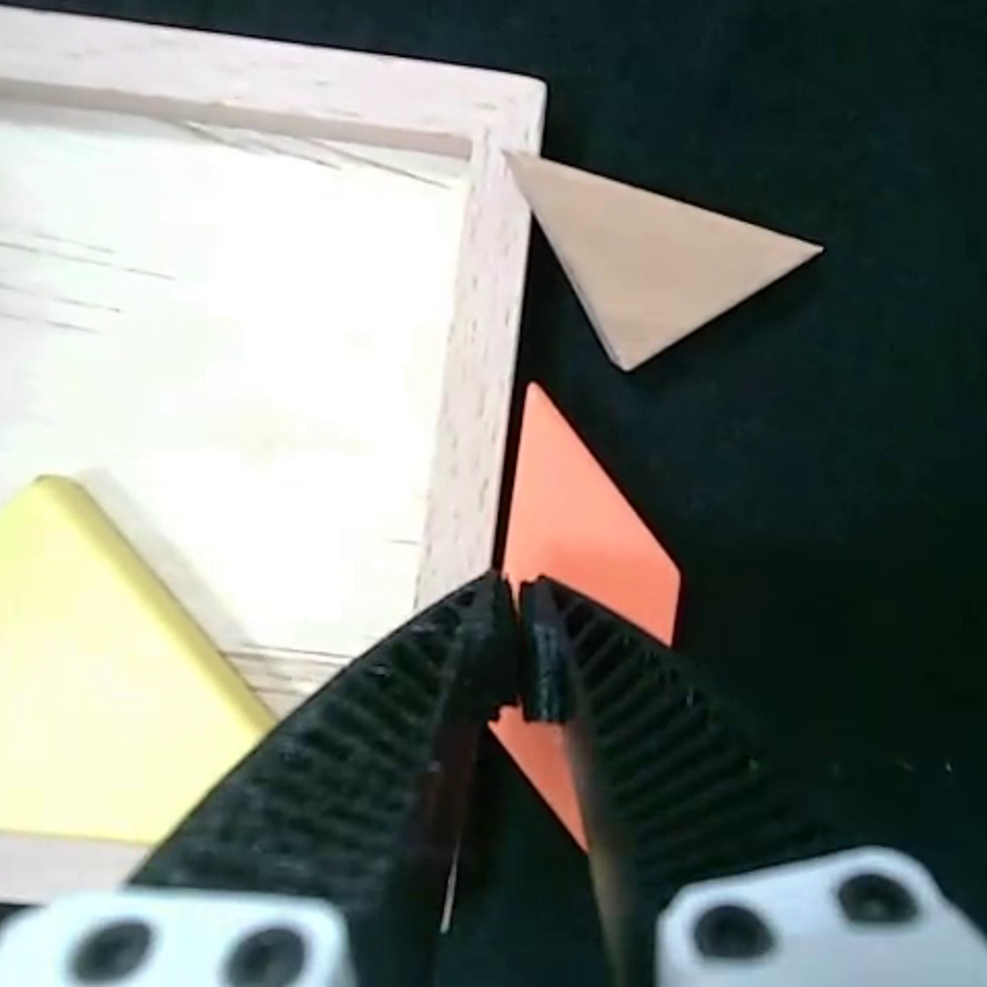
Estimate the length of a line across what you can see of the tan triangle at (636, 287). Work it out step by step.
Physical size ≈ 2.6 cm
Endpoints: (614, 360), (665, 198)
Size in pixels = √((665 - 614)² + (360 - 198)²) = 170 px
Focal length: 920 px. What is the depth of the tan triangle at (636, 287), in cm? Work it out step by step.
Depth = focal length × physical size / size in pixels = 920 × 2.6 / 170 = 14.1 cm
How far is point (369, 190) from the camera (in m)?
0.139
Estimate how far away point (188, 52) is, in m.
0.137
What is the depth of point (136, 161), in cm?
13.7
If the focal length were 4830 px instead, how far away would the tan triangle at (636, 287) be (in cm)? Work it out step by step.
Depth = focal length × physical size / size in pixels = 4830 × 2.6 / 170 = 73.9 cm
